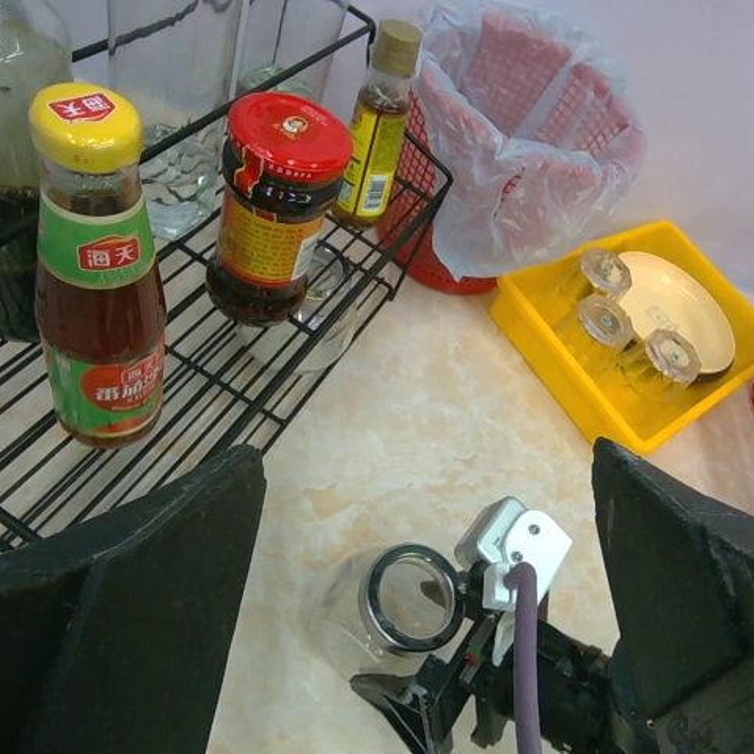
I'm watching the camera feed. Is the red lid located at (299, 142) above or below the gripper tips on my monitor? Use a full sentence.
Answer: The red lid located at (299, 142) appears above the gripper tips in the image.
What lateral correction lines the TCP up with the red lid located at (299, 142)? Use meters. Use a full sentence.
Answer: The lateral offset of the red lid located at (299, 142) from the gripper fingertips is 0.066 meters to the left.
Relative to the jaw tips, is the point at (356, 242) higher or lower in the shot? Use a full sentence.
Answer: The point at (356, 242) is higher in the shot.
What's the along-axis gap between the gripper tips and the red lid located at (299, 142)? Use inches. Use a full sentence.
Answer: The approach depth from the fingertips to the red lid located at (299, 142) is about 8.5 inches.
